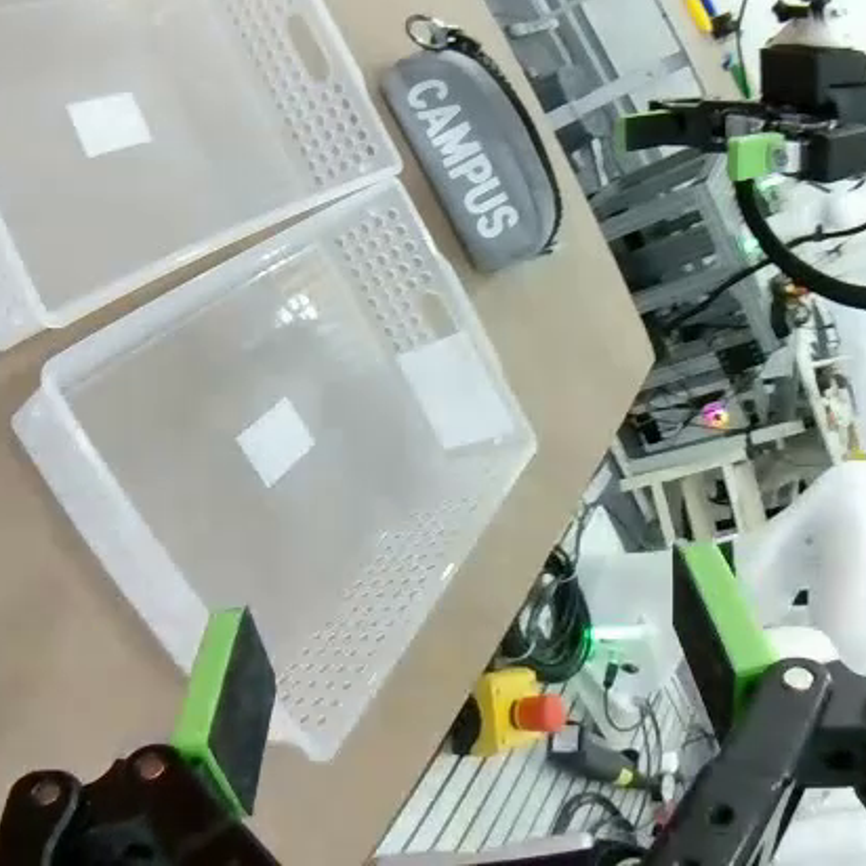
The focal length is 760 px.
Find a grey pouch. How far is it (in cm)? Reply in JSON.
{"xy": [473, 139], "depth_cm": 64.1}
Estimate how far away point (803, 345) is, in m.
2.330
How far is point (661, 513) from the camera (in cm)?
279.0
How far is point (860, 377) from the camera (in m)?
2.150
